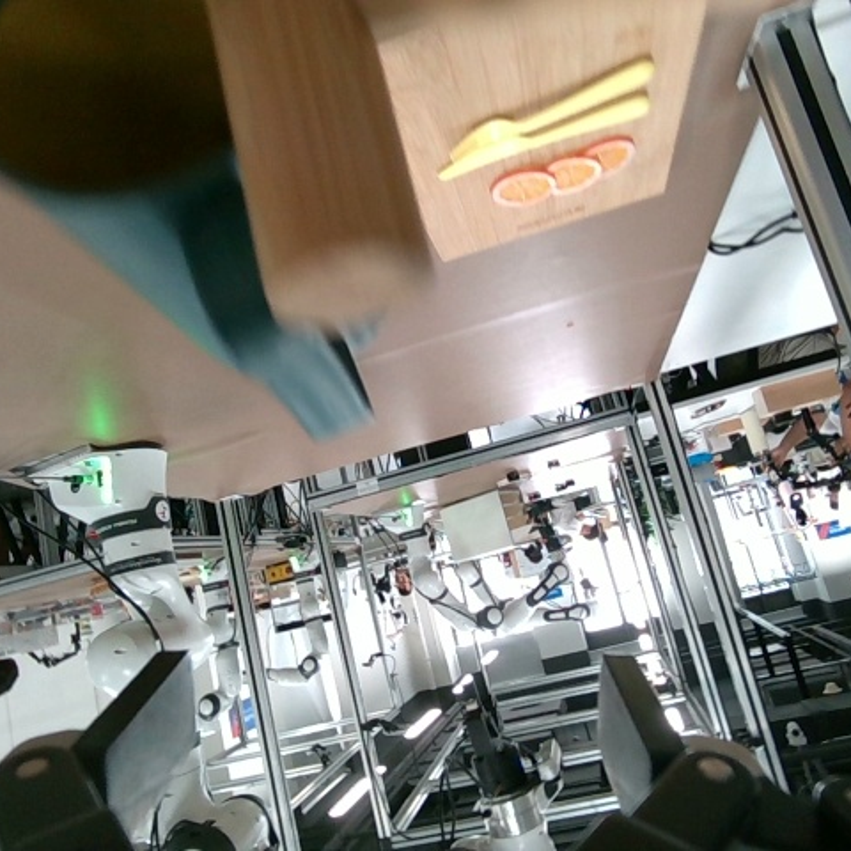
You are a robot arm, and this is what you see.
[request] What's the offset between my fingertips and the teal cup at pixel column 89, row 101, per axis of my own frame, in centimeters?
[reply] Left: 8.7 cm, up: 15.1 cm, forward: 3.7 cm
